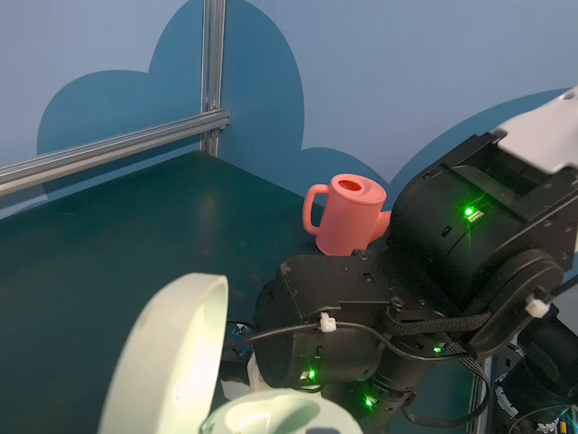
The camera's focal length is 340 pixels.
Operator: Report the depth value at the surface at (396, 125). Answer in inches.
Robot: 25.2 in
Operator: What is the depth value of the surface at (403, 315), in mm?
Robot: 162 mm
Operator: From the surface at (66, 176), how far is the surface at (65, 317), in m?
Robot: 0.285 m
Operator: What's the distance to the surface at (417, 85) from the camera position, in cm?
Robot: 60.3 cm
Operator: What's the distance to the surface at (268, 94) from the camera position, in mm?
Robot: 739 mm
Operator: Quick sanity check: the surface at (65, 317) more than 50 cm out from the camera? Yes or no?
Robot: No
